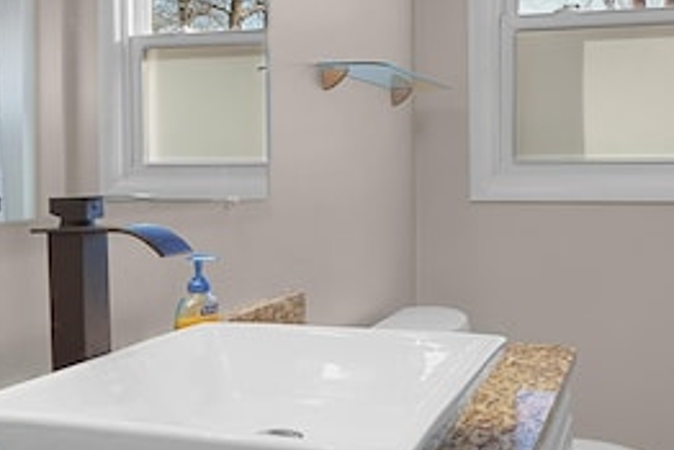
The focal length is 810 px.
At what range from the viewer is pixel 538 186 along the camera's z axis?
2.47 metres

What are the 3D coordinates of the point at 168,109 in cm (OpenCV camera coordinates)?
(-28, -20, 139)

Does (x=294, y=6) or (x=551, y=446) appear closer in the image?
(x=551, y=446)

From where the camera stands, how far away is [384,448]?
2.25 ft

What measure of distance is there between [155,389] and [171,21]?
0.65m

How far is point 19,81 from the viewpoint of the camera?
1122mm

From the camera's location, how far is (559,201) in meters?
2.44

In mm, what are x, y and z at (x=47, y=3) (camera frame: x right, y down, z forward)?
(-398, -312, 1163)

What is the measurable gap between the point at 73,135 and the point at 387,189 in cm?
128

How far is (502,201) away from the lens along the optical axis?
2501 millimetres

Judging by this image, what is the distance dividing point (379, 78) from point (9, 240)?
1.25 m

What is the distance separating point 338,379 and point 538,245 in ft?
4.96

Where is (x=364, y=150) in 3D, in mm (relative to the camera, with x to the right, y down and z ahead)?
(80, -206, 2197)

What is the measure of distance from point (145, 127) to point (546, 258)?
1500mm

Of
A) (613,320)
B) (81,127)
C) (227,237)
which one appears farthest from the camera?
(613,320)

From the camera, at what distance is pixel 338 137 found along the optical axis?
2030 millimetres

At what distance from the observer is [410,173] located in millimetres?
2578

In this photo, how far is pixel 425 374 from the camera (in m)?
1.05

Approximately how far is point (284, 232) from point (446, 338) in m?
0.74

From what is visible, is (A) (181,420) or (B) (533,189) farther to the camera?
(B) (533,189)

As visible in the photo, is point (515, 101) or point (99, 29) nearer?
point (99, 29)

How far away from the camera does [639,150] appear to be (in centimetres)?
240

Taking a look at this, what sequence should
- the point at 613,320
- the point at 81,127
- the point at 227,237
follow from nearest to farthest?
the point at 81,127, the point at 227,237, the point at 613,320
